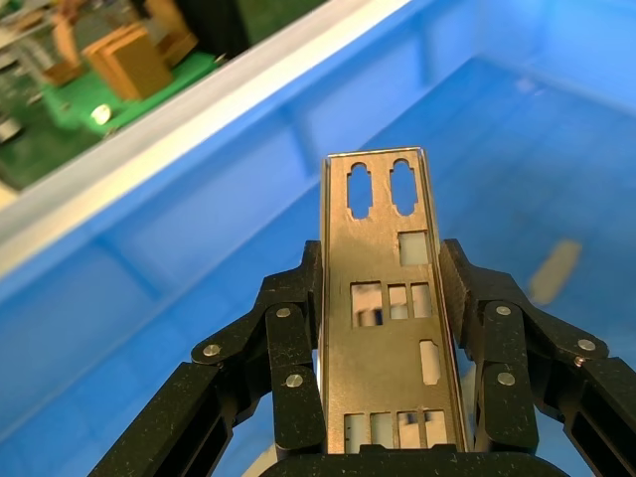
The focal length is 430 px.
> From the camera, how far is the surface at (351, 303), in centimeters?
It's about 15.0 centimeters away.
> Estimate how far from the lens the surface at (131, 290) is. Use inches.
It's about 9.3 inches away.
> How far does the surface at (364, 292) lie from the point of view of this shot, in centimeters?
About 15.2 centimeters from the camera.
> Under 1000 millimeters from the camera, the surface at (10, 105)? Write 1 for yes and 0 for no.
0
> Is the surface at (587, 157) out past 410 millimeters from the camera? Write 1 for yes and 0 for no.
0
